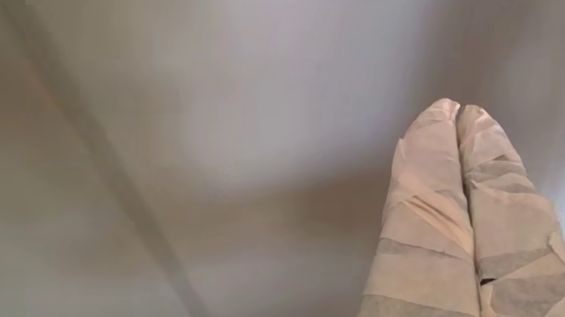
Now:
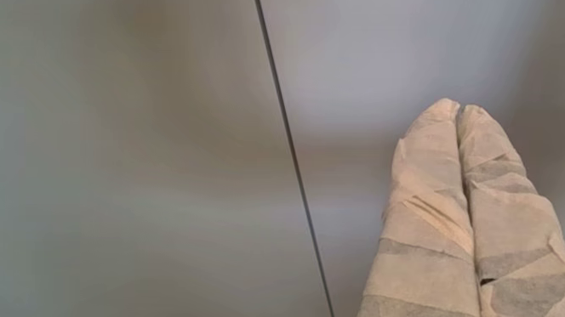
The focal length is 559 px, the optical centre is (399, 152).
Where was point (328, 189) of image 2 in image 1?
[204, 270]
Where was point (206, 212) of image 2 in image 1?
out of view
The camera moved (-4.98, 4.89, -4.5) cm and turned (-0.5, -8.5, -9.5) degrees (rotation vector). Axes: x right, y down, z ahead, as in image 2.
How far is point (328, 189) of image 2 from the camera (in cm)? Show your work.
Same point in image 1: (204, 270)
Lens distortion: small
Without the rotation = (204, 270) rotated by (0.5, 8.5, 9.5) degrees = (278, 235)
Disparity in x = 278 - 328 = -50 px
Pixels from centre = 278 - 399 = -121 px
Depth = (focal length * move right - pixels from centre * move ahead) / disparity = (559 * (-4.98) - (-121) * (-4.5)) / (-50) = (-2783.82 - 544.5) / (-50) = -3328.32 / (-50) = 66.6 cm
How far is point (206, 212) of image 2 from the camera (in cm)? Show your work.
Same point in image 1: out of view, so can't triangulate
Depth by eye ≈ 66.7 cm
